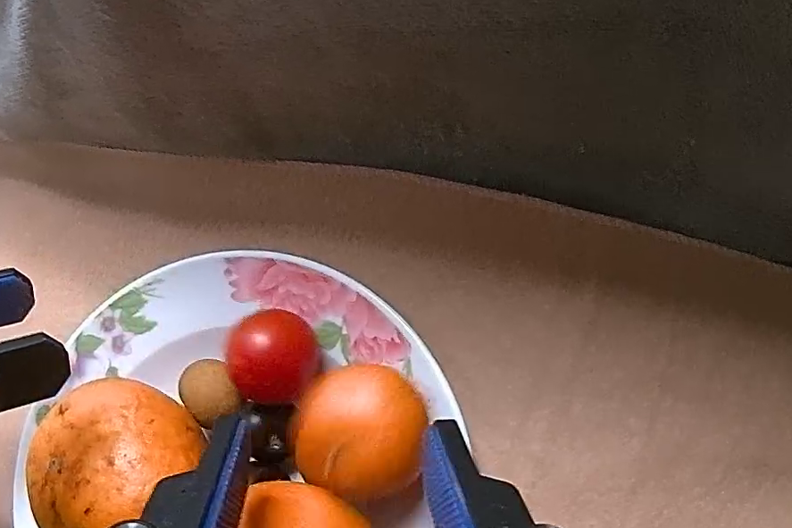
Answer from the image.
### How wide is the red tomato from the gripper's point of view?
About 0.029 m.

### How far does the flowered plate lie from the point of view of this shot?
About 0.206 m.

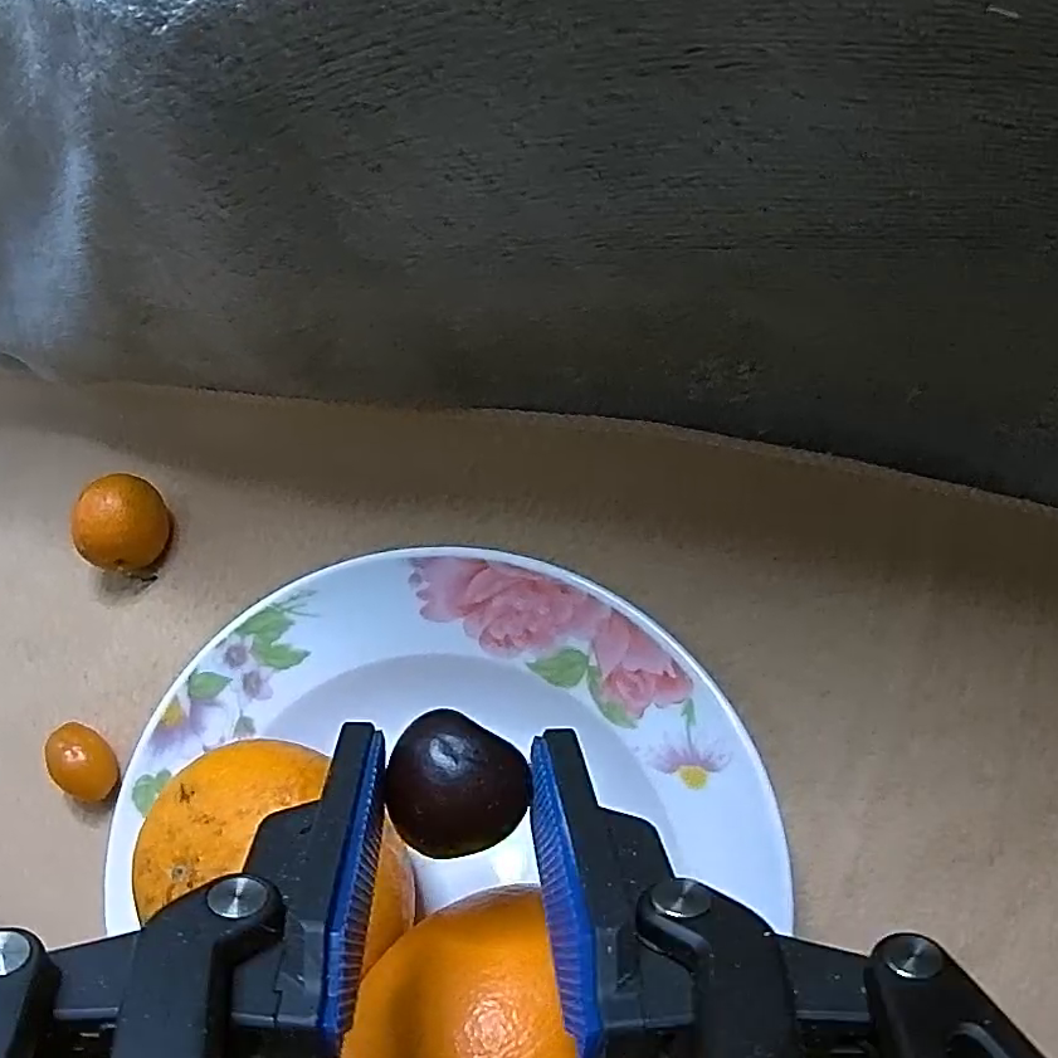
### How wide is the dark fruit at column 454, row 795 from the gripper's point of view?
About 0.022 m.

### How far does the white floral plate lie from the point of view of this shot?
About 0.187 m.

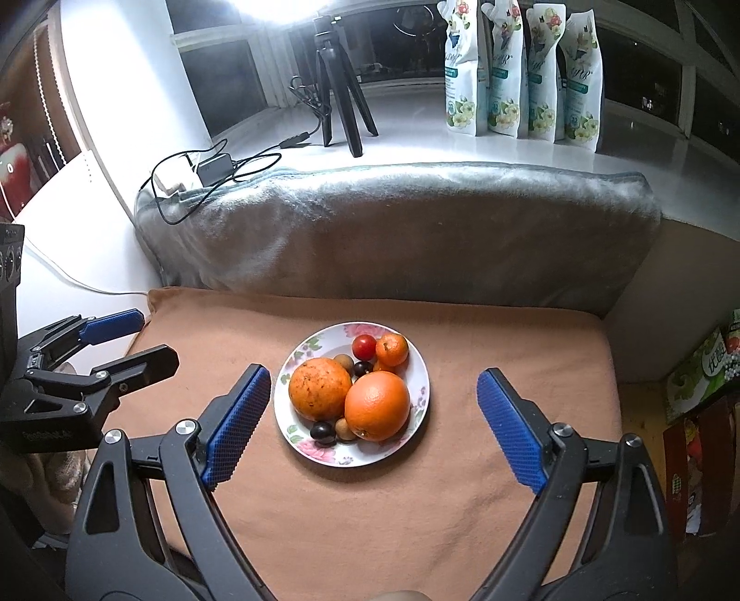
### How wide is the orange at column 379, row 403 from the gripper's point of view?
About 0.061 m.

### How far does the red tomato at column 363, row 347 lie from the point of view of this shot?
About 0.320 m.

